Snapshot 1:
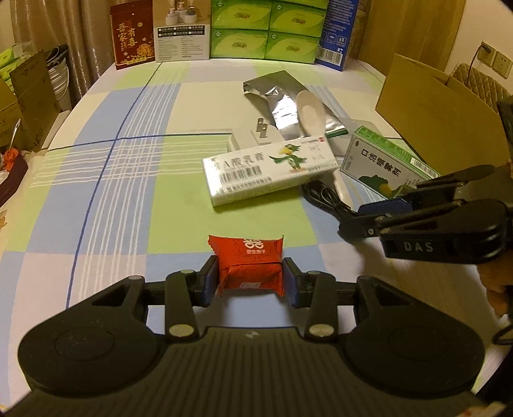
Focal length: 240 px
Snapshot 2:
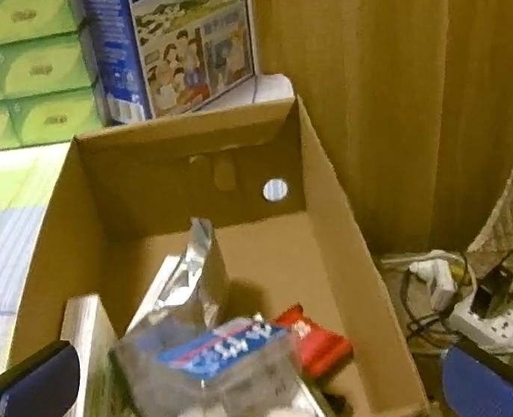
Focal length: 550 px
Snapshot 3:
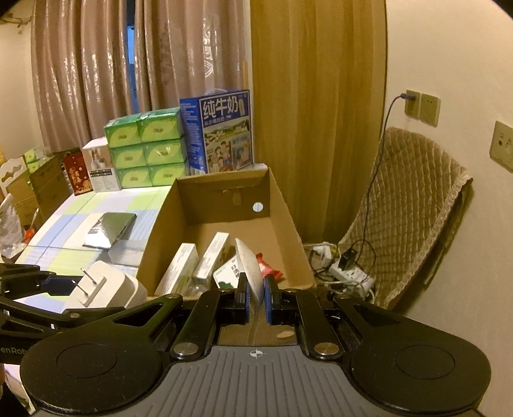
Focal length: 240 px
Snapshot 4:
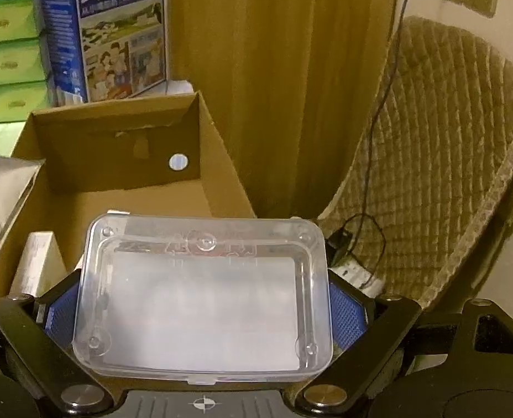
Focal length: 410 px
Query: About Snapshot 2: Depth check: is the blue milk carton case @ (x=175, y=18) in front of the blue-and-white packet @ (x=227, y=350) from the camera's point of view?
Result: No.
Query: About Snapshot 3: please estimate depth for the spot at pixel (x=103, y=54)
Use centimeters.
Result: 114.7
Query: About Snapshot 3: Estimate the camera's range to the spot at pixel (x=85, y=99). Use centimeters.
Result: 131.3
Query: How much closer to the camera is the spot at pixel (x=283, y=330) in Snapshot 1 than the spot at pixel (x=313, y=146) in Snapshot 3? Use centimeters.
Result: 78.9
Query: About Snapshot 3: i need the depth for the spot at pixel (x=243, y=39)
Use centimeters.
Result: 125.8
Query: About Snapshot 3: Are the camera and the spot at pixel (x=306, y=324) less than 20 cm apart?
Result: Yes.
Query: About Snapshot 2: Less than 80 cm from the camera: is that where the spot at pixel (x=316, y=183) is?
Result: Yes.
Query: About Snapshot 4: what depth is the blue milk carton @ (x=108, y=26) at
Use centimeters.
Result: 62.3
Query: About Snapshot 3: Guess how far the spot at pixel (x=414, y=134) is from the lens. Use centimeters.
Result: 57.2
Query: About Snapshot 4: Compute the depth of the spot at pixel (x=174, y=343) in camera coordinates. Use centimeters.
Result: 11.3
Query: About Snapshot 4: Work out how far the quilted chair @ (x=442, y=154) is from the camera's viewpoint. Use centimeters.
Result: 66.7
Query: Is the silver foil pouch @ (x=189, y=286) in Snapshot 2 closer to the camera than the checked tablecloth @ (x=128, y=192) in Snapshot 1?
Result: No.
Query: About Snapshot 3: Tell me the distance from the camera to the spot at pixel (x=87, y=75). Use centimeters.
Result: 120.2
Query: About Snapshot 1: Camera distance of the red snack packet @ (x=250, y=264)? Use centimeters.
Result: 14.1
